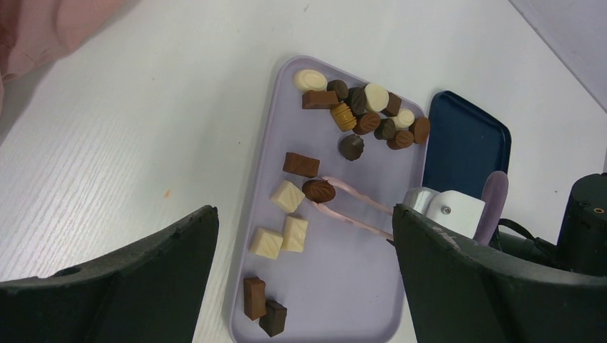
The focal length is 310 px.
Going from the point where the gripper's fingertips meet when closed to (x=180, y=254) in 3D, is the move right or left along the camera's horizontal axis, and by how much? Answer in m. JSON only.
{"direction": "left", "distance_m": 0.042}

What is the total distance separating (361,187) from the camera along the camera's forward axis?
37.1 centimetres

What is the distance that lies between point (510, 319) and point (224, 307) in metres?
0.281

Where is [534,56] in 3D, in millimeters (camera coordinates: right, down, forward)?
(416, -214, 563)

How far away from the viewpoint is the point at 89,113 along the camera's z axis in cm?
24.7

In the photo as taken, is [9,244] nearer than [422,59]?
Yes

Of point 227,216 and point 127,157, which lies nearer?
point 127,157

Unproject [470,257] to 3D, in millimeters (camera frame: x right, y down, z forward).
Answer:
(44, 23, 83)

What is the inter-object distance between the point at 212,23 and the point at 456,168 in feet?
1.228

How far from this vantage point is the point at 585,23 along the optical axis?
0.552 metres

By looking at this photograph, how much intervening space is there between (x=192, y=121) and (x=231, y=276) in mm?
151

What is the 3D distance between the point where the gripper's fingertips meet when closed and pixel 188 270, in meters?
0.059

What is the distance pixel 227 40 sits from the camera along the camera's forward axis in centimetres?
30.1

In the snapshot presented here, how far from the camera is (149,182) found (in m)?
0.267

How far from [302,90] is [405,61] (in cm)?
17.0

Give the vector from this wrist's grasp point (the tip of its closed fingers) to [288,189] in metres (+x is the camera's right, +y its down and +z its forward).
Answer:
(-0.019, -0.001, 0.162)

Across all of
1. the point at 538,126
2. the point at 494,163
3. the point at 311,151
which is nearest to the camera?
the point at 311,151

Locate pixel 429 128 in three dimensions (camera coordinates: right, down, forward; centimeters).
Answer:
(15.7, -5.7, 40.3)

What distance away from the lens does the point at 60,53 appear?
23.4 centimetres

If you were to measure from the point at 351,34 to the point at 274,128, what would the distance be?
157mm

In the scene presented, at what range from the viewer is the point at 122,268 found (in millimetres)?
76

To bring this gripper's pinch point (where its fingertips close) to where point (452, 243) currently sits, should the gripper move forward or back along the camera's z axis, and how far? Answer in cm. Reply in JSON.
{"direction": "back", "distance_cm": 5.5}

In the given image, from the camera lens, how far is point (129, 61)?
26.1 centimetres

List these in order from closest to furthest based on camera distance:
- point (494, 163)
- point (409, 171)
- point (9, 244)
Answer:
point (9, 244) → point (409, 171) → point (494, 163)

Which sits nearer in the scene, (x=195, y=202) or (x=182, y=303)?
(x=182, y=303)

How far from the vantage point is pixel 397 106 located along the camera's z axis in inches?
14.84

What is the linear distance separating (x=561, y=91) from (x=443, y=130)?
1.207ft
